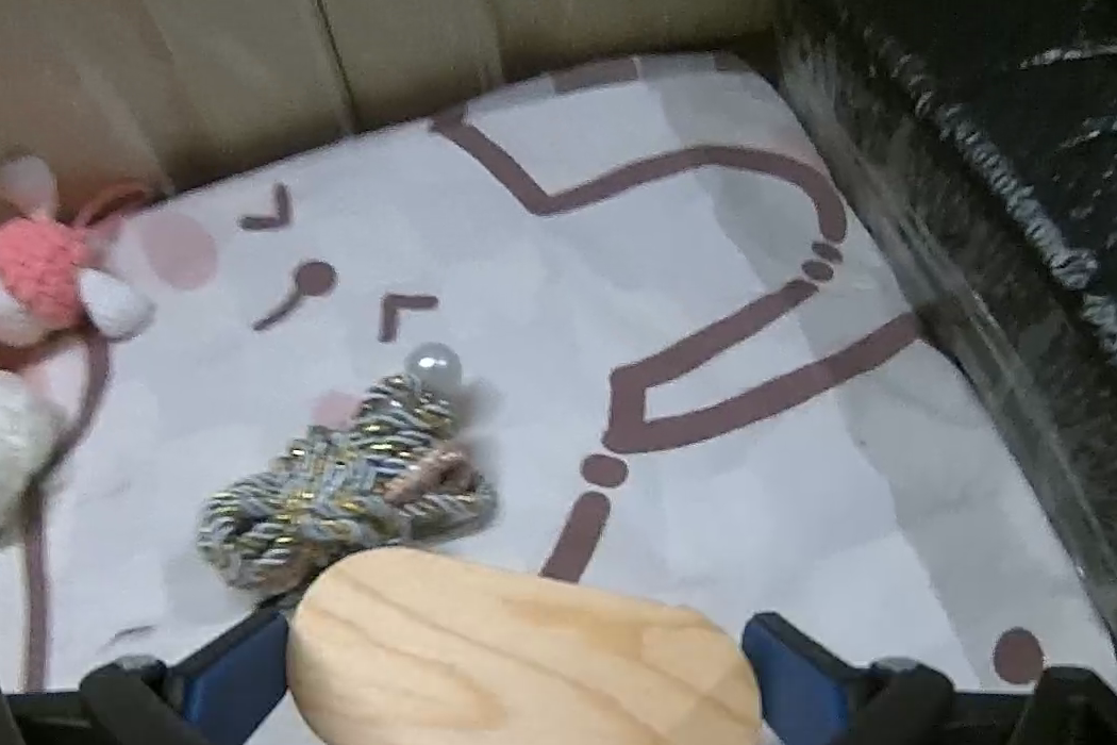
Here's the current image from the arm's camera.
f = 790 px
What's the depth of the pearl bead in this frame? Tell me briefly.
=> Somewhere near 242 millimeters.
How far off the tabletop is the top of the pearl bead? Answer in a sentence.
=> Its top is 28 millimeters up.
